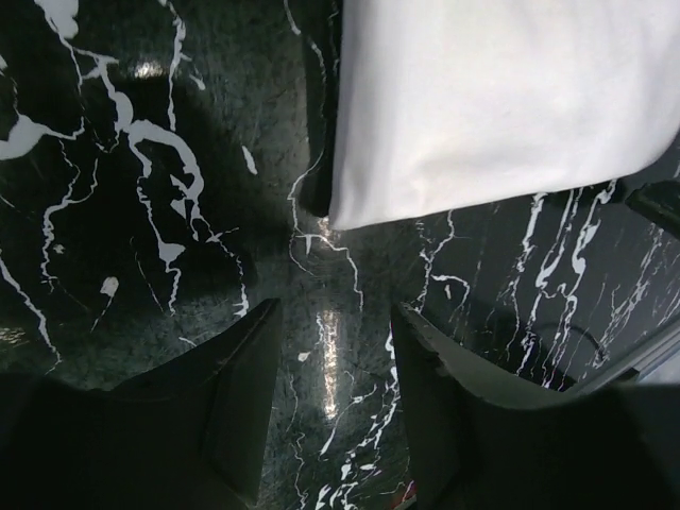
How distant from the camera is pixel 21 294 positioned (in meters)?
0.117

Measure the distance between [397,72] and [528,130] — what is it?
0.073 meters

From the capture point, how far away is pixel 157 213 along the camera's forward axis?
127 mm

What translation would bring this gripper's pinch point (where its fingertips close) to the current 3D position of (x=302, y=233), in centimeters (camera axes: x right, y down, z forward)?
(-1.3, -2.9, 1.1)

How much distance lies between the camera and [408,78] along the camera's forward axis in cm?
13.4

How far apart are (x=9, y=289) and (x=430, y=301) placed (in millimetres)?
181

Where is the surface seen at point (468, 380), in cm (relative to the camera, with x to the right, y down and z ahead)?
(2.4, 2.3, 7.9)

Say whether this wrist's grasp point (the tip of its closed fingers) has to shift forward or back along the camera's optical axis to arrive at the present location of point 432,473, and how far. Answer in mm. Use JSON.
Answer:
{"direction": "back", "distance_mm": 62}

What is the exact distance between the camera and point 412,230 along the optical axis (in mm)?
193

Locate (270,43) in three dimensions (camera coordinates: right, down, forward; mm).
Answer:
(-21, -65, 123)

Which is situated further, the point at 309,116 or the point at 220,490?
the point at 309,116

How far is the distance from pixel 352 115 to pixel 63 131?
8.2 cm

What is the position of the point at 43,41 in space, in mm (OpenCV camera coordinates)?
(-70, -51, 96)

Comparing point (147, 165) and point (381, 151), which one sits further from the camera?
point (381, 151)

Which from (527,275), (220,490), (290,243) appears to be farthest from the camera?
(527,275)

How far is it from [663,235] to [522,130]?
314mm

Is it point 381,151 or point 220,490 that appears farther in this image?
point 381,151

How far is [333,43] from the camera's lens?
13.4 centimetres

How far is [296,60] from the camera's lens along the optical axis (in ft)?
0.426

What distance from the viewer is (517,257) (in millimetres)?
257

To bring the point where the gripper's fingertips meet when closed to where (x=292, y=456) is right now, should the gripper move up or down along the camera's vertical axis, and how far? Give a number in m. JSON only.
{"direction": "down", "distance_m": 0.086}

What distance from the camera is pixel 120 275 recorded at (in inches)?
5.10

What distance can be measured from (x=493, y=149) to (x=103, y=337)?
160 millimetres

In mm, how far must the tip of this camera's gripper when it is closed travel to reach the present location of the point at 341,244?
35

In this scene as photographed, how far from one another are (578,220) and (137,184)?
272 mm

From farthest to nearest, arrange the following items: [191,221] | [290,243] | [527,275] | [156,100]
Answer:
[527,275] > [290,243] > [191,221] > [156,100]

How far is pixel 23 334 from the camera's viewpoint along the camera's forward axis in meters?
0.121
